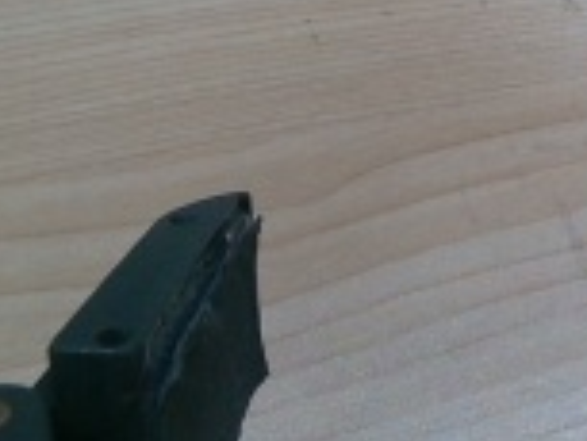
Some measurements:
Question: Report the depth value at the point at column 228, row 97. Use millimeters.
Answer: 194 millimeters

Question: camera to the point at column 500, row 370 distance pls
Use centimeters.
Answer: 15.3 centimeters

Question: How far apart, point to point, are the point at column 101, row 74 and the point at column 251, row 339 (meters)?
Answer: 0.116 meters

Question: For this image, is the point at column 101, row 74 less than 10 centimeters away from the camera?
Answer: no

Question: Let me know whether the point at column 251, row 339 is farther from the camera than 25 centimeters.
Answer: no

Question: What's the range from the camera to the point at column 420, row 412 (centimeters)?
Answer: 15.1 centimeters

